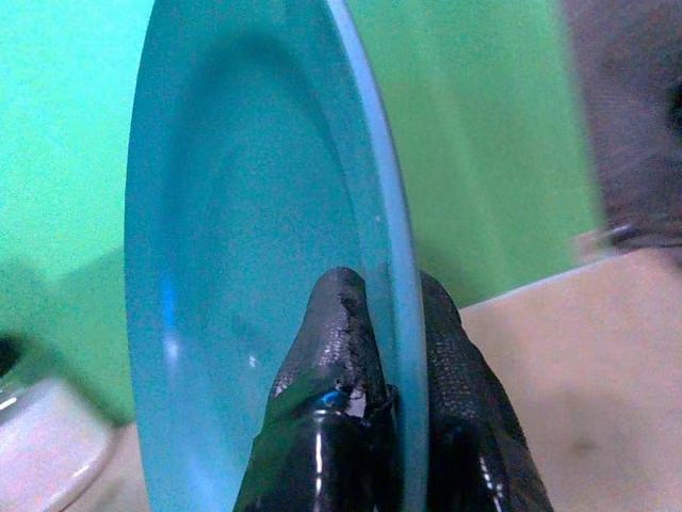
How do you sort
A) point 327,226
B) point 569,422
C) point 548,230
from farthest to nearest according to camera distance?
1. point 548,230
2. point 569,422
3. point 327,226

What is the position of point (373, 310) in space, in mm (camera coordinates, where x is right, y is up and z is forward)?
(6, -10, 74)

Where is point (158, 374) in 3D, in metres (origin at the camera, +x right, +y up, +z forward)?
(-0.091, -0.062, 0.214)

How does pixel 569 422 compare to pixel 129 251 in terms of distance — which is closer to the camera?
pixel 129 251

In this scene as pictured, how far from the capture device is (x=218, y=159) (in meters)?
0.171

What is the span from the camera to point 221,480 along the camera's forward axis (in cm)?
18.5

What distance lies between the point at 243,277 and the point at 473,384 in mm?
120

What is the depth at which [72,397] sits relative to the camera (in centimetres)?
44.0

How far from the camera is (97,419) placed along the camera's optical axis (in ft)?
1.501

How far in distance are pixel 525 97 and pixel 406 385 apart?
353mm

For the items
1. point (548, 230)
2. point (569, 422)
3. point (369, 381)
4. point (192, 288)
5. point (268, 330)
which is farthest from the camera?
point (548, 230)

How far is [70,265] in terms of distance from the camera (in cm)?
43.4

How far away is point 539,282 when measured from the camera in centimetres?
42.1

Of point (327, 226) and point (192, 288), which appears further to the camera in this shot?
point (192, 288)

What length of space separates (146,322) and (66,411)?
303mm

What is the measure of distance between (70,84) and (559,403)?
0.455 meters

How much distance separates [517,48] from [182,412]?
0.342 m

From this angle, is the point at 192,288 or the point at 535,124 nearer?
the point at 192,288

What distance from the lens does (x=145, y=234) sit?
0.707 feet

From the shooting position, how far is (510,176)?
378mm

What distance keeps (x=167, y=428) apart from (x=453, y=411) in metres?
0.186

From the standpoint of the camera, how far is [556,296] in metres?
0.394

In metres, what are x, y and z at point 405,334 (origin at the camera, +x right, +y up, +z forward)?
(0.009, -0.012, 0.061)
